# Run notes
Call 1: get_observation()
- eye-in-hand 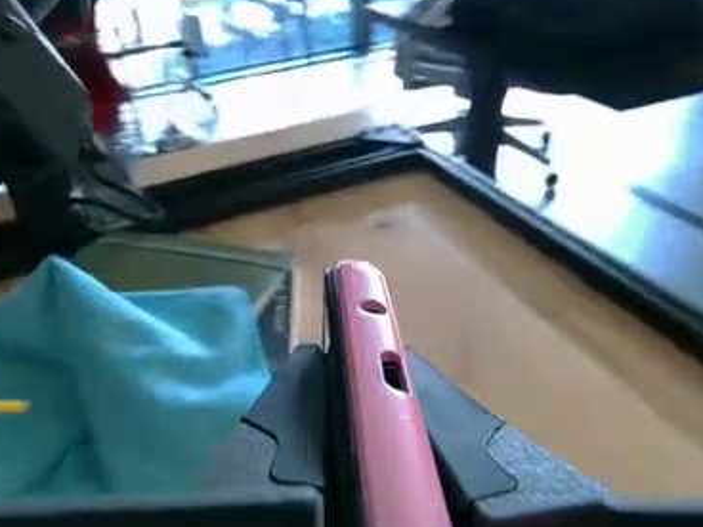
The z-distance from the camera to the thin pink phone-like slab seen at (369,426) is 3 in.
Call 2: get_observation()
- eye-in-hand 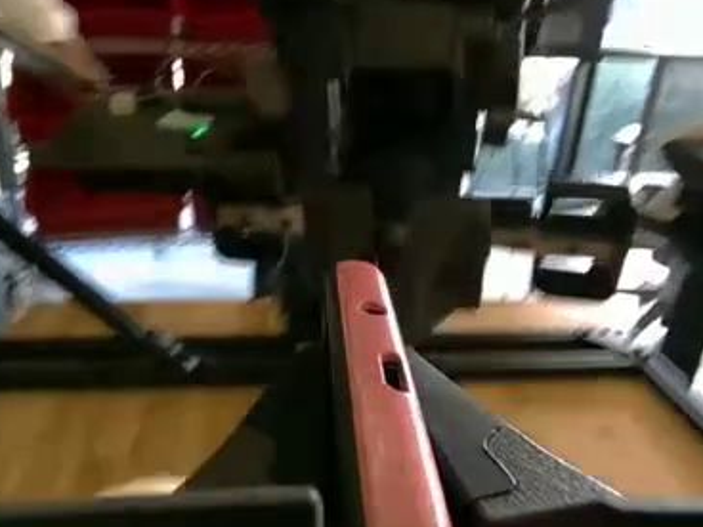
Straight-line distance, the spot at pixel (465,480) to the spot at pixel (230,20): 93 in.
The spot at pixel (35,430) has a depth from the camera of 22 in.
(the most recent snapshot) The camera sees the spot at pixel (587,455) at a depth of 23 in.
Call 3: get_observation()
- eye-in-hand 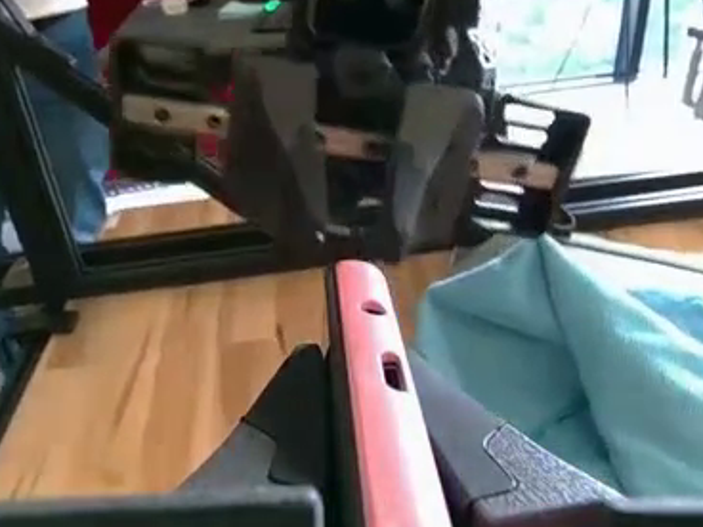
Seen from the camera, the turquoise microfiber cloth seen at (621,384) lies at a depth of 13 in.
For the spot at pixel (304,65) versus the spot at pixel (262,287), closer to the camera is the spot at pixel (304,65).
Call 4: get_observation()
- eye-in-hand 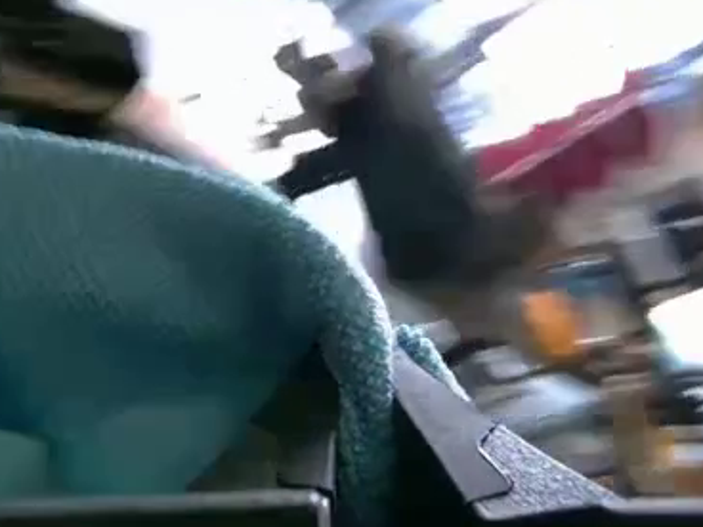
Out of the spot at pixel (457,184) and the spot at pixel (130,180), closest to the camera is the spot at pixel (130,180).
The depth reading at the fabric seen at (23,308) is 4 in.
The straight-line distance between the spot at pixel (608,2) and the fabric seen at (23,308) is 144 in.
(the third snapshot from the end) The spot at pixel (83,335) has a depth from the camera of 27 in.
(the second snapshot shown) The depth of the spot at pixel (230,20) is 87 in.
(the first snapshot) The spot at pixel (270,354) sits 16 in from the camera.
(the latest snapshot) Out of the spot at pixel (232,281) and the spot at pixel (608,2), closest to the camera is the spot at pixel (232,281).
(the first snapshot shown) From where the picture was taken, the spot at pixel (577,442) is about 14 in away.
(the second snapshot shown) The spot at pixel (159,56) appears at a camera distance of 85 in.
